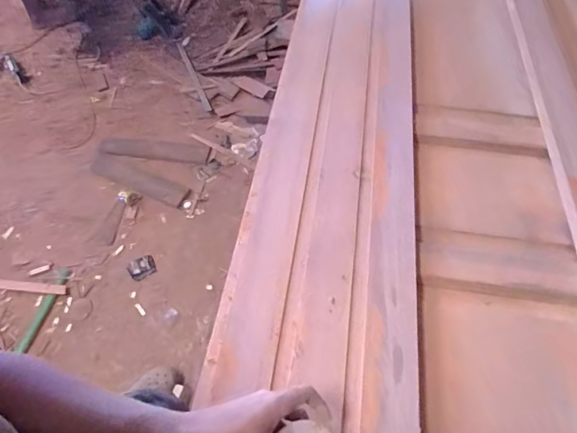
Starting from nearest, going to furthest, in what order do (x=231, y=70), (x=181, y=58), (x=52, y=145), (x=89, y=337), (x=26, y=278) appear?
(x=89, y=337)
(x=26, y=278)
(x=52, y=145)
(x=231, y=70)
(x=181, y=58)

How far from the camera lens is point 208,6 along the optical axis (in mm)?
2564

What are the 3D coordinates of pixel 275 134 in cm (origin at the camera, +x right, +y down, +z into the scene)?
(-2.4, -14.8, 71.6)

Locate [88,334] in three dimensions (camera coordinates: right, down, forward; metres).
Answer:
(-0.773, 0.459, 1.514)

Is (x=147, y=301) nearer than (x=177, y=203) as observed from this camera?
Yes

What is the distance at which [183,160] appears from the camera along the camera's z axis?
197.9 cm

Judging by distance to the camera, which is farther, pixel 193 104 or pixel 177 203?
pixel 193 104

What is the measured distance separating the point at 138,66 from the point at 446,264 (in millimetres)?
2277

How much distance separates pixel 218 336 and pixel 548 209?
592 mm

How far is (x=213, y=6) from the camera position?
2555mm

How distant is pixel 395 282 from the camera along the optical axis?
570 mm

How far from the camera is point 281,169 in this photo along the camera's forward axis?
2.223 feet

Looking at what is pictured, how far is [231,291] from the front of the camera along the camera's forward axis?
56.3 centimetres

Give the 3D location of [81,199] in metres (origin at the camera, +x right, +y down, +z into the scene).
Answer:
(-0.983, -0.079, 1.861)

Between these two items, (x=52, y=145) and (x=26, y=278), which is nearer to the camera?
(x=26, y=278)

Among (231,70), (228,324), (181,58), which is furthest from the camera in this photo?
(181,58)

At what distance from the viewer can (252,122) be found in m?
2.158

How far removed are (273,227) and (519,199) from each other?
17.45 inches

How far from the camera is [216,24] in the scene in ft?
8.525

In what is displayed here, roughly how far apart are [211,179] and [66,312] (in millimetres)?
841

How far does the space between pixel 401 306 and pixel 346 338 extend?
0.089 metres

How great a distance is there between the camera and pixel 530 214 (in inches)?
27.13

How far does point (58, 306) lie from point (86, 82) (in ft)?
5.157
